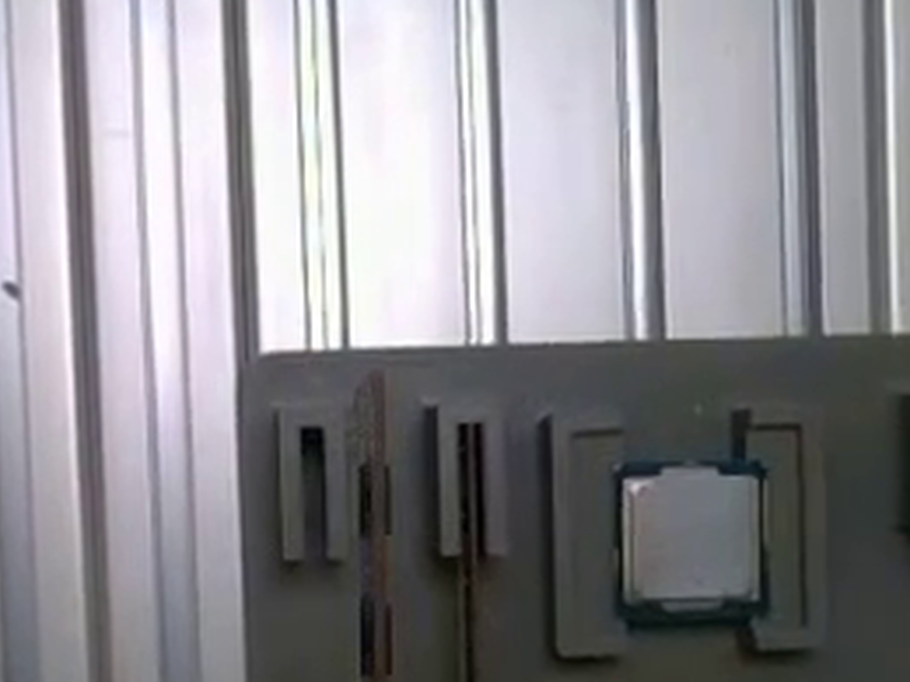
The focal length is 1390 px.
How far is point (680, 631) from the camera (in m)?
0.336
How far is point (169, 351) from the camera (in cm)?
34.0
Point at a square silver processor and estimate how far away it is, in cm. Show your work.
Pixel: (684, 515)
Edge pixels: (691, 466), (691, 610)
Span in pixels = 610 − 466 = 144 px
Real span ≈ 3.4 cm
Depth = focal length × real span ÷ span in pixels = 1390 × 3.4 ÷ 144 = 32.8 cm
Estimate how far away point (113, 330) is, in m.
0.340
